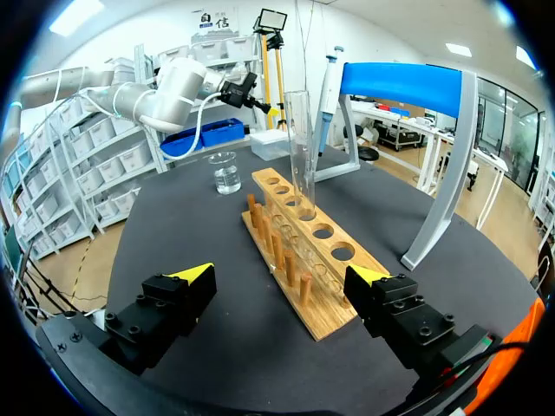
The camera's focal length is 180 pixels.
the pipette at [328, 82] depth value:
11 inches
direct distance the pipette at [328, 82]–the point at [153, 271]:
18 inches
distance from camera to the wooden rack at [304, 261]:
9 inches
